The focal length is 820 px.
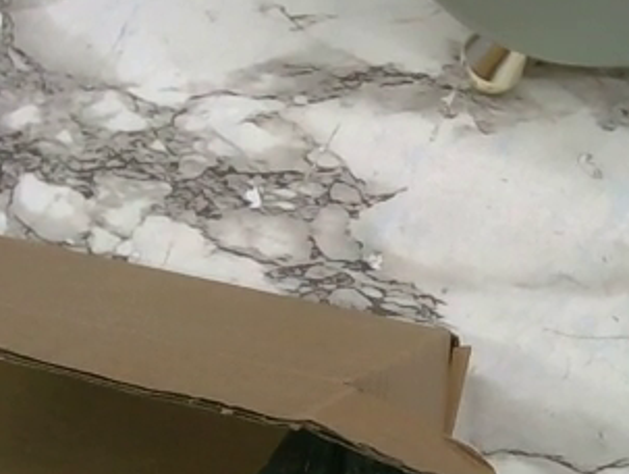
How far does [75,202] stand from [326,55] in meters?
0.12

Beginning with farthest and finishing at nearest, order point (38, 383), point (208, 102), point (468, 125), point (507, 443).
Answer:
point (208, 102)
point (468, 125)
point (38, 383)
point (507, 443)

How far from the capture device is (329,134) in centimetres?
32.9

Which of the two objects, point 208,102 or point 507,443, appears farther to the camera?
point 208,102

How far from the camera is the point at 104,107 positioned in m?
0.36

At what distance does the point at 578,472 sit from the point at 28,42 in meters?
0.29

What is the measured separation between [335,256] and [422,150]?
0.06 meters

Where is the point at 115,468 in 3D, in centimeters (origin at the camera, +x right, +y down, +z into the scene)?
(-6.7, 7.8, 27.6)

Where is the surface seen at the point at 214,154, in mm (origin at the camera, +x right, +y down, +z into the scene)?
(-39, -32, 335)

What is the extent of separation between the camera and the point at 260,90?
13.59 inches

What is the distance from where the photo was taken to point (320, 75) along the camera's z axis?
1.126 feet

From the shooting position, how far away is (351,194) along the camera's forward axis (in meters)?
0.32

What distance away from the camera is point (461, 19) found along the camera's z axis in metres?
0.27

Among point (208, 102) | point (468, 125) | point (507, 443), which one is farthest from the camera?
point (208, 102)

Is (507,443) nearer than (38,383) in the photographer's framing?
Yes

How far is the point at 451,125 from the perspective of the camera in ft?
1.05

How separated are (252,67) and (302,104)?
0.097 feet

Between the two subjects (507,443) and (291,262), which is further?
(291,262)

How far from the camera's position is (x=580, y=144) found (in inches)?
12.08

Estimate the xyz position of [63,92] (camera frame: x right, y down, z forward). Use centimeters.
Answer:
(-10.6, -6.0, 36.3)

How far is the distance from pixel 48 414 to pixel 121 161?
107 mm

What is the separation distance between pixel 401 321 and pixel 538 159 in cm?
8.5

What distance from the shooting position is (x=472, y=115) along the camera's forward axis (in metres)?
0.32
